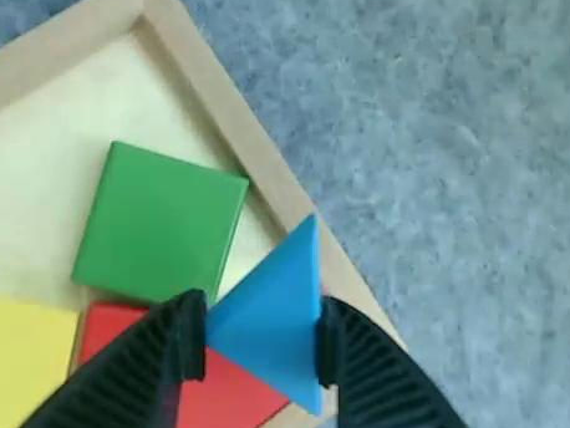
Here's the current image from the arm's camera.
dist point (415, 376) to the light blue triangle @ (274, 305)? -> Roughly 1.2 inches.
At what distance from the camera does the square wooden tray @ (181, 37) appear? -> I'd say 5.5 inches.
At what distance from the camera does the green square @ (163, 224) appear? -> Maybe 5.4 inches.
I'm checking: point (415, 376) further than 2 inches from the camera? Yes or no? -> yes
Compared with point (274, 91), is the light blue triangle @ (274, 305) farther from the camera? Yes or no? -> no
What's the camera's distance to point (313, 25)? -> Around 6.2 inches.
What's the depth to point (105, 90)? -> Estimated at 5.6 inches.
